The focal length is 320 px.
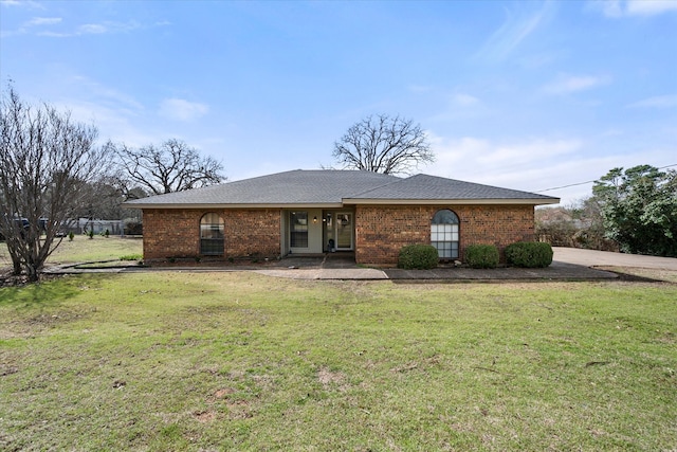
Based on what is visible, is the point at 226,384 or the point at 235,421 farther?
the point at 226,384

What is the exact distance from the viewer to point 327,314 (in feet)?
19.0

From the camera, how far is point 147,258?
1294cm

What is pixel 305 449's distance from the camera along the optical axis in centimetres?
235

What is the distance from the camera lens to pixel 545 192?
25.5 m

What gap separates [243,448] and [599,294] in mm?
8310

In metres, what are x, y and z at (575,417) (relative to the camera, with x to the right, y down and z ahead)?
(2.05, 1.65, 2.74)

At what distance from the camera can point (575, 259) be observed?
1402cm

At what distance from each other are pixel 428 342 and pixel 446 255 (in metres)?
7.88

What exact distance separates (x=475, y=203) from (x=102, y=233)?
36.1m

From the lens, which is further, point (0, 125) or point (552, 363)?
point (0, 125)

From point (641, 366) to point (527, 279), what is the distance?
5.91m

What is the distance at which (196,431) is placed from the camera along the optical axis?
2.57 m

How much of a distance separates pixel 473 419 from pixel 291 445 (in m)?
1.54

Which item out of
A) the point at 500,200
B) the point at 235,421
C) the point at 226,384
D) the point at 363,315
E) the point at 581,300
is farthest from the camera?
the point at 500,200

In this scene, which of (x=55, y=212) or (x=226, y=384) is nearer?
(x=226, y=384)

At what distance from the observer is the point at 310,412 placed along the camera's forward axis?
2.81m

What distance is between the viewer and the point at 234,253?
1311 centimetres

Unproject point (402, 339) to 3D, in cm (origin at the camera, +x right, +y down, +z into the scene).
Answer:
(91, 162, 454)

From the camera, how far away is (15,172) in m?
9.05

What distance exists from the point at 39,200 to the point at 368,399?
11422 millimetres

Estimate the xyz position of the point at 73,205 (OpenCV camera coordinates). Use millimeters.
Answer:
(-8565, -650, 10273)

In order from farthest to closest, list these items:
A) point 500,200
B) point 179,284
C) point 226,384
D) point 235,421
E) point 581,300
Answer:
point 500,200
point 179,284
point 581,300
point 226,384
point 235,421
